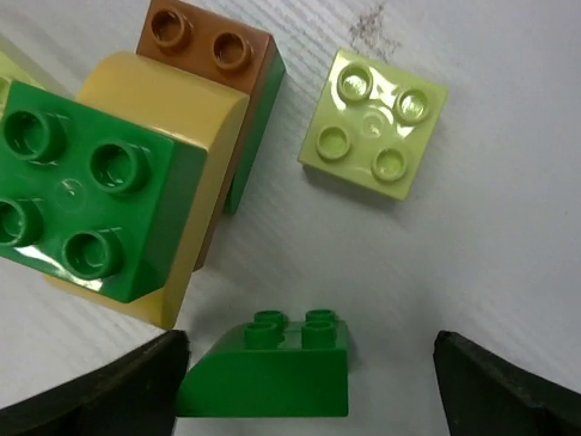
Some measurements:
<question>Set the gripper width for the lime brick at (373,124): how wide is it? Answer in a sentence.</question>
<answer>I'd say 3.0 centimetres.</answer>
